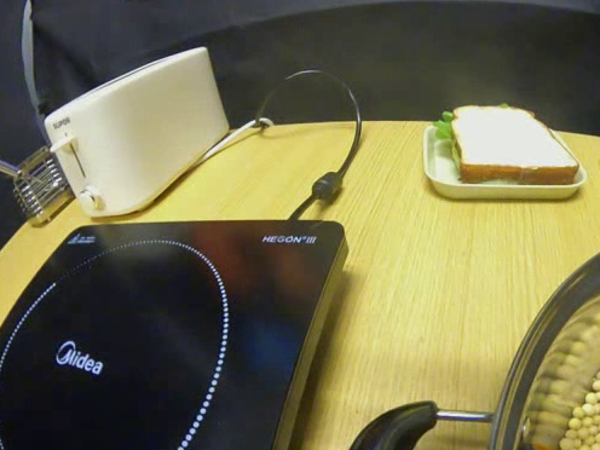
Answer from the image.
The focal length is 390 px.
the spot at pixel (x=286, y=405) distance from lens: 14 cm
the spot at pixel (x=544, y=65) distance from lens: 42 cm
the spot at pixel (x=393, y=316)/the spot at pixel (x=357, y=137) farther from lens: The spot at pixel (x=357, y=137)
viewer distance to the spot at pixel (x=540, y=76): 43 cm
